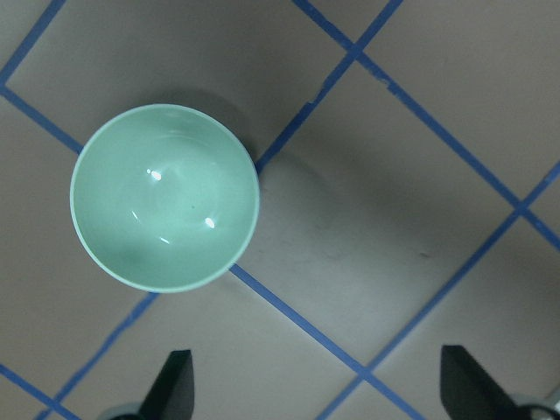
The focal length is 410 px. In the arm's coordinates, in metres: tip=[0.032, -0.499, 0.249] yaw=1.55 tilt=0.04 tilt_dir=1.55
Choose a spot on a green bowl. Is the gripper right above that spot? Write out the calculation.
Green bowl: pixel (164, 187)
Spot straight below the gripper: (285, 238)
Offset right in the image ~ -0.117 m
Offset up in the image ~ 0.057 m
Image right, in the arm's axes = (cos(yaw), sin(yaw)) = (cos(1.55), sin(1.55)) = (0.021, 1.000)
Image up, in the arm's axes = (-sin(yaw), cos(yaw)) = (-1.000, 0.021)
Move = offset right * image right + offset up * image up = -0.117 * (0.021, 1.000) + 0.057 * (-1.000, 0.021) = (-0.059, -0.116) m
New position = tip + move = (0.032, -0.499) + (-0.059, -0.116) = (-0.027, -0.615) m
Distance to move = sqrt((-0.059)**2 + (-0.116)**2) = 0.130 m
Lined up (within 0.02 m)? 0.130 >= 0.02, so no
